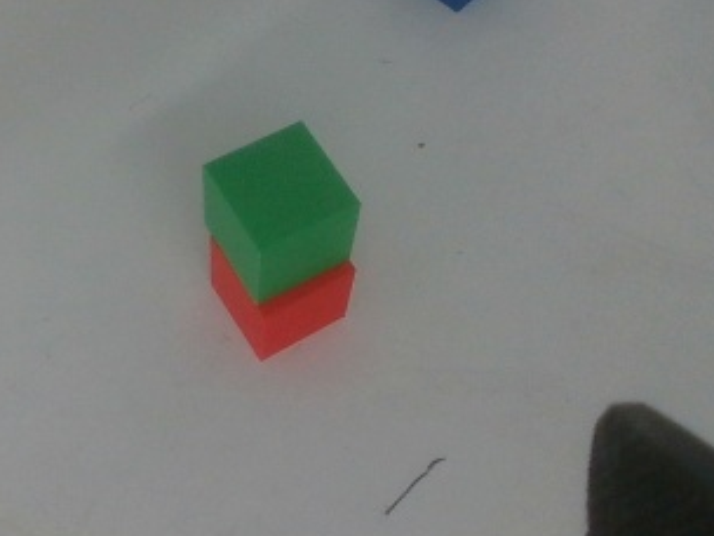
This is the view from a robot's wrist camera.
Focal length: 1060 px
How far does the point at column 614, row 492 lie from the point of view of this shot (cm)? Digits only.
11.6
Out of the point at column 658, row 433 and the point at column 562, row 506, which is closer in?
point at column 658, row 433
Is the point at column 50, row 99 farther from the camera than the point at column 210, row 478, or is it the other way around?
point at column 50, row 99
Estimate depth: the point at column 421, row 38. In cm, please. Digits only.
64.0
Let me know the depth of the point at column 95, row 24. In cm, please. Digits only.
63.9
